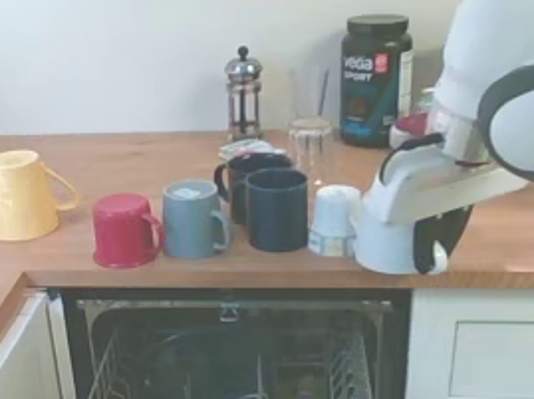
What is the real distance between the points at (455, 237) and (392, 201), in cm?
14.0
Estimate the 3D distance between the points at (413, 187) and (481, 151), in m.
0.16
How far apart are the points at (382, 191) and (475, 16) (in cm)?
18.8
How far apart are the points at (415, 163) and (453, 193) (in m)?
0.07
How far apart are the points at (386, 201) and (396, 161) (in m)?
0.04
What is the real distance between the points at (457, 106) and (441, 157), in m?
0.15
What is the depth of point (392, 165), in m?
0.79
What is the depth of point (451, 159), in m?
0.80
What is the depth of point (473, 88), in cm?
63.5
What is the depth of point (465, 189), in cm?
83.1
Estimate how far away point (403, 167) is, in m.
0.78
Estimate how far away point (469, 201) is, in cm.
84.6
